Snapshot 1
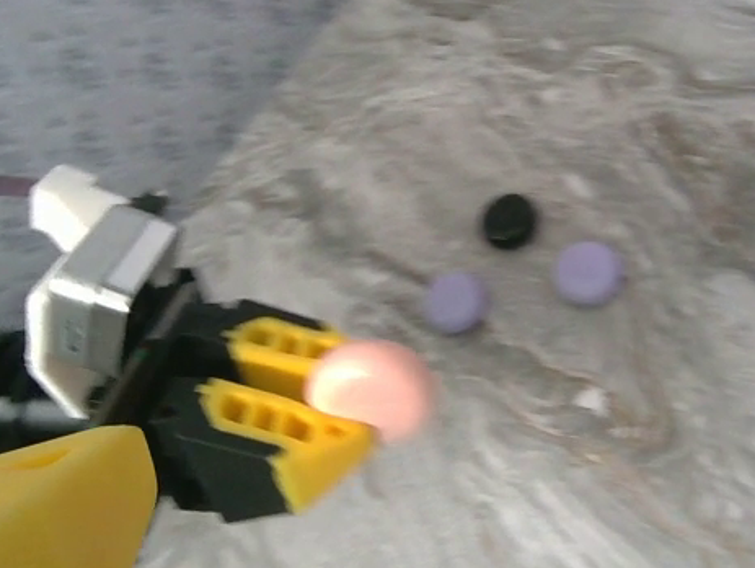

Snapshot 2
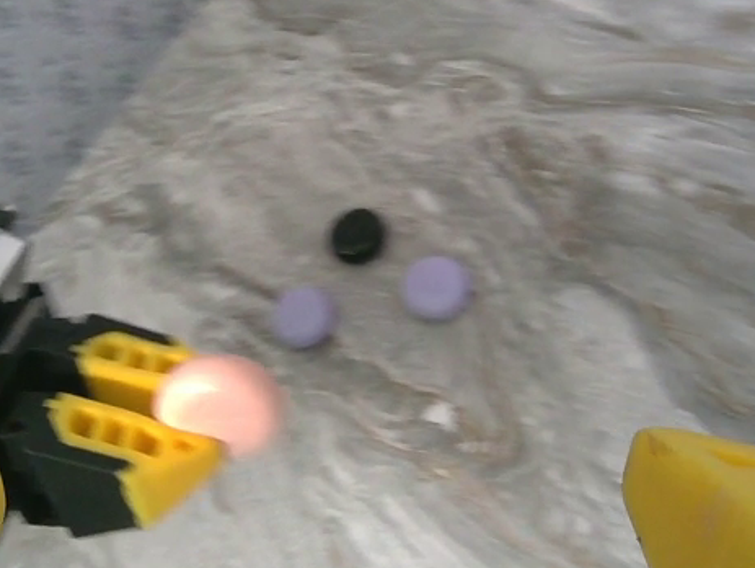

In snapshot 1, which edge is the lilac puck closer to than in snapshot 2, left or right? right
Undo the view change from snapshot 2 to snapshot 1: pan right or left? right
